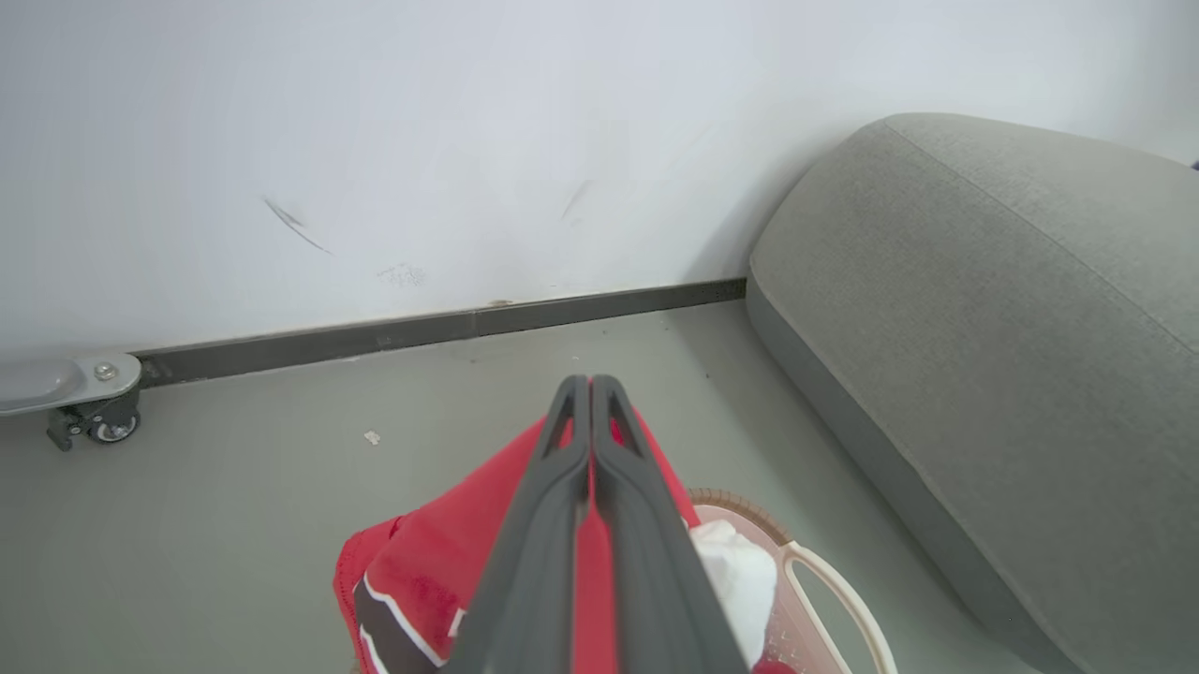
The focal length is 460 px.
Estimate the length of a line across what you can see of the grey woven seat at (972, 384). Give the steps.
Actual span ≈ 51.5 cm
Edges: (972, 118), (972, 612)
Apparent span = 612 - 118 = 494 px
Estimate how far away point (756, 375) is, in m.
0.66
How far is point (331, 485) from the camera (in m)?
0.42
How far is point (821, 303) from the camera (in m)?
0.52
